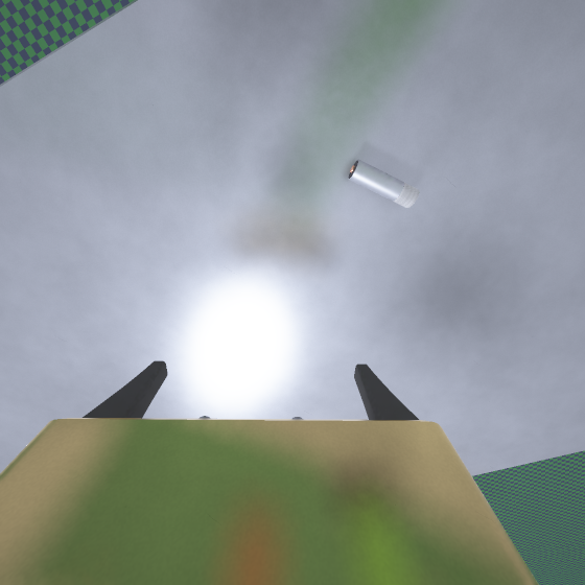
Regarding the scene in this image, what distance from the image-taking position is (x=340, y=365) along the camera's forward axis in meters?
0.271

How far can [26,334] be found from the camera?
25.4cm

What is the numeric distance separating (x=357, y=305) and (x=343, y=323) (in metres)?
0.022

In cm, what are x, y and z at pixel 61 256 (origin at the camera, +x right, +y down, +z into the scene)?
(-19.3, -3.0, 22.1)

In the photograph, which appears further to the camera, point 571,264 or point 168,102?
point 571,264

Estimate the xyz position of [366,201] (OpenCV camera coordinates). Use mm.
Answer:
(56, -70, 203)

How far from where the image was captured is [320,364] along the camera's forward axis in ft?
0.885

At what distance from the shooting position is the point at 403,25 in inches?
6.30

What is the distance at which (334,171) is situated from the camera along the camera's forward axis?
0.637 feet

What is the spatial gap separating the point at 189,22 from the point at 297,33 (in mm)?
65

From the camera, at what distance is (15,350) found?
10.30 inches

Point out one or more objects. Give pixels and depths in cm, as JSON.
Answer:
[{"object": "battery", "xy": [383, 184], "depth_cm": 18.5}]

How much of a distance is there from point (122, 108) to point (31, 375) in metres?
0.280

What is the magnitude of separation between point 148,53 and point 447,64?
18.8cm

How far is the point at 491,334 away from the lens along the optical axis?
0.255m

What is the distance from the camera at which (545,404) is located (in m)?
0.295

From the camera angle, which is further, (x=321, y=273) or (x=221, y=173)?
(x=321, y=273)
